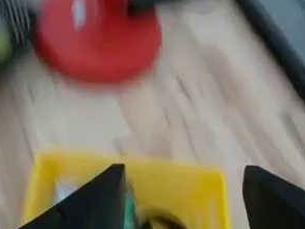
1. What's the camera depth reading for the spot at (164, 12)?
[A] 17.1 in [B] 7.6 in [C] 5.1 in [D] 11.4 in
A
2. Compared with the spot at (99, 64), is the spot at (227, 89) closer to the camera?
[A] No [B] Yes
A
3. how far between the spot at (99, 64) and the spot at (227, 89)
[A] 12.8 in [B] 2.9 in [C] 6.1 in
C
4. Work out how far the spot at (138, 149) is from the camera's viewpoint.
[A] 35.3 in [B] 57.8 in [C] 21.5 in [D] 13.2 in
D
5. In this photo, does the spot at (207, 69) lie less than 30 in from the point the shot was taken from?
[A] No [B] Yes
B
